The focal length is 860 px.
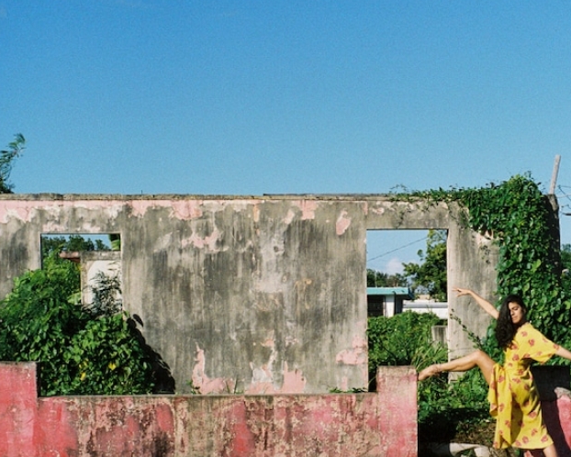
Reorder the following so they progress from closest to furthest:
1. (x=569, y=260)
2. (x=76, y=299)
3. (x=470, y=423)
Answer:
(x=470, y=423)
(x=76, y=299)
(x=569, y=260)

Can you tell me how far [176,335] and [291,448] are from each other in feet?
13.2

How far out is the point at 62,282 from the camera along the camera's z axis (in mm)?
10900

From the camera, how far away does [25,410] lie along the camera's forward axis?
7.55 meters

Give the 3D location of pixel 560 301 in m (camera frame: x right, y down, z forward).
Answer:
(3.56, 0.95, 11.05)

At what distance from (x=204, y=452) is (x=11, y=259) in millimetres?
5106

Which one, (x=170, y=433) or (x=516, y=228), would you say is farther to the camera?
(x=516, y=228)

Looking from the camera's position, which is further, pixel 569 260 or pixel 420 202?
pixel 569 260

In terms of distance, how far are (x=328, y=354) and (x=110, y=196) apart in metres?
3.56

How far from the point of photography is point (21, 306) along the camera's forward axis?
9889 mm

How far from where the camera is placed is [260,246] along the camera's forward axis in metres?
11.4

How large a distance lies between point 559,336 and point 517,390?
4161mm

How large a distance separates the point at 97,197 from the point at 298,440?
5.18 meters

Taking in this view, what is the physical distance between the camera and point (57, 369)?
30.5 feet

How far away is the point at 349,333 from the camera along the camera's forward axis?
11296mm

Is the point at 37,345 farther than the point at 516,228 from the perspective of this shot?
No

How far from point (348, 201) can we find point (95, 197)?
337 centimetres

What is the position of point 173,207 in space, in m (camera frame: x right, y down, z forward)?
(-1.48, -0.27, 11.38)

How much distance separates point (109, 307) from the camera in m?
11.5

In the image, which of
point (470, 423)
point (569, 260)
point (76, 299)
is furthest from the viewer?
point (569, 260)

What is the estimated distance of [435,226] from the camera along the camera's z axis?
11.6m

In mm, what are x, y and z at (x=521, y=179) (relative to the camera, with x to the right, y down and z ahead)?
(3160, -656, 11388)

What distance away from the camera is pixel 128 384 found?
31.9 ft
